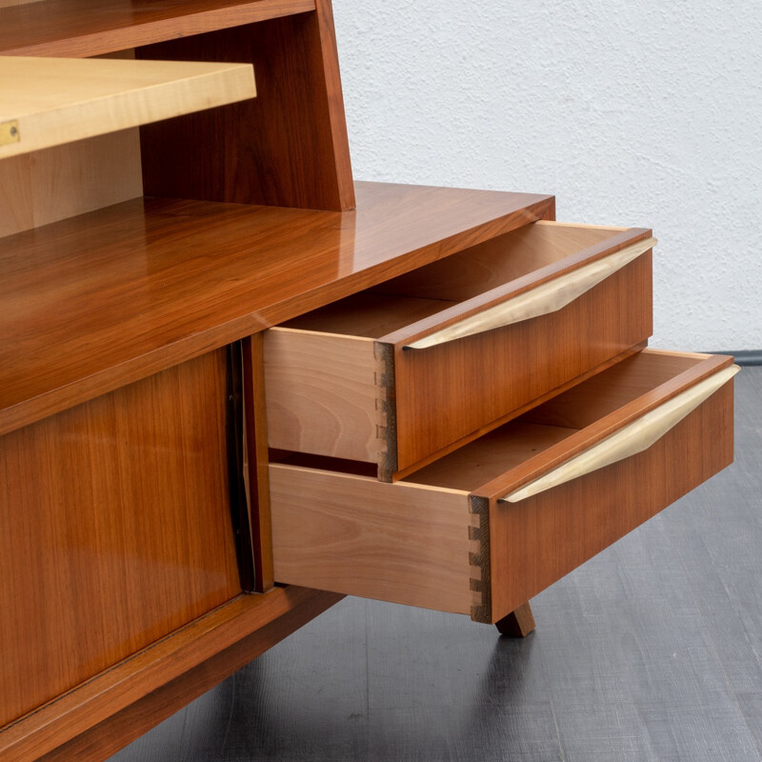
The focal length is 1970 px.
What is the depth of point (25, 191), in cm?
271.5
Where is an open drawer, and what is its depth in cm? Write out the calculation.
Pixel: (510, 494)
Endpoints: (277, 574), (731, 414)
Size in pixels = √((731 - 277)² + (574 - 414)²) = 481 px
True size ≈ 58.5 cm
Distance = focal length × true size / size in pixels = 1970 × 58.5 / 481 = 239.6 cm
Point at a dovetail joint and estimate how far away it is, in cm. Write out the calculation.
Pixel: (480, 560)
Endpoints: (478, 497), (481, 621)
Size in pixels = √((481 - 478)² + (621 - 497)²) = 124 px
True size ≈ 14.3 cm
Distance = focal length × true size / size in pixels = 1970 × 14.3 / 124 = 227.2 cm
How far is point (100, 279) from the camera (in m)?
2.48
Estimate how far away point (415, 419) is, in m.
2.34
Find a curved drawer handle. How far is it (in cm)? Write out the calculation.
Pixel: (538, 297)
Endpoints: (405, 349), (656, 242)
Size in pixels = √((656 - 405)² + (349 - 242)²) = 273 px
True size ≈ 34.8 cm
Distance = focal length × true size / size in pixels = 1970 × 34.8 / 273 = 251.1 cm
